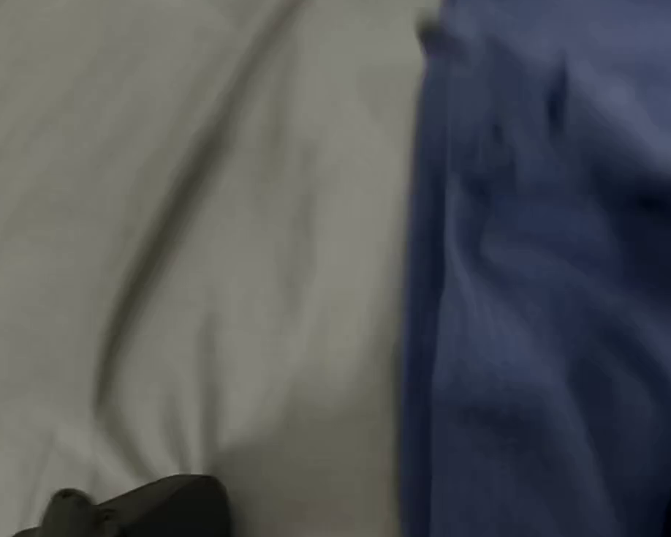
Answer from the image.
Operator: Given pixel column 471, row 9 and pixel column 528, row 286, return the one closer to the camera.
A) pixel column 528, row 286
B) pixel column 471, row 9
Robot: A)
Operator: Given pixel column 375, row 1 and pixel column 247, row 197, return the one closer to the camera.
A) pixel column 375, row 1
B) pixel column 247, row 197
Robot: B)
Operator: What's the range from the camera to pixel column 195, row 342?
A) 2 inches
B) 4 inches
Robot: B)
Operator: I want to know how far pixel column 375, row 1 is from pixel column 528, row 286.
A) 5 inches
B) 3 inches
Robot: A)
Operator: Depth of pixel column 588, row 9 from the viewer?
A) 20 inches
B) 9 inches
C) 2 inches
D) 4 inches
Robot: D)
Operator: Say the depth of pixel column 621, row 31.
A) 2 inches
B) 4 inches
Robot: B)
